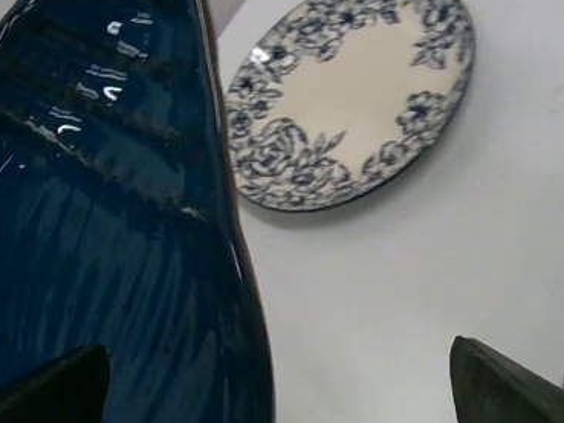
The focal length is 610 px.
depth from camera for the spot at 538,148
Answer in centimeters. Approximately 37.6 centimeters
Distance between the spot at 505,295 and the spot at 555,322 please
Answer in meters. Approximately 0.033 meters
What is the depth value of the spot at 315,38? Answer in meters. Approximately 0.526 meters
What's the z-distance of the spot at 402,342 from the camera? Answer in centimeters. Approximately 36.4 centimeters
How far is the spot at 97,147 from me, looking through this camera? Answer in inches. Approximately 6.1 inches
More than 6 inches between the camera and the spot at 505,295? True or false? True
